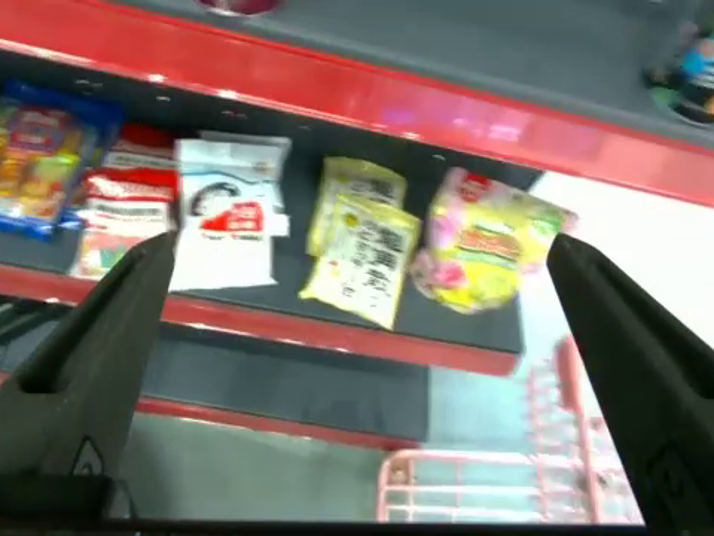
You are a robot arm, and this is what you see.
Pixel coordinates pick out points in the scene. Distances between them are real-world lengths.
The distance separating the point at <250, 139> and the point at <81, 93> is roughly twenty-seven centimetres.
From the lens, the point at <607, 81> is about thirty-six centimetres away.
Of the point at <426, 423> and the point at <250, 139>, the lower depth value goes to the point at <250, 139>.
Relative to the camera, the point at <499, 238> sits at a depth of sixty-three centimetres.
Taking depth into account, the point at <426, 423> and the point at <402, 450> are eight centimetres apart.
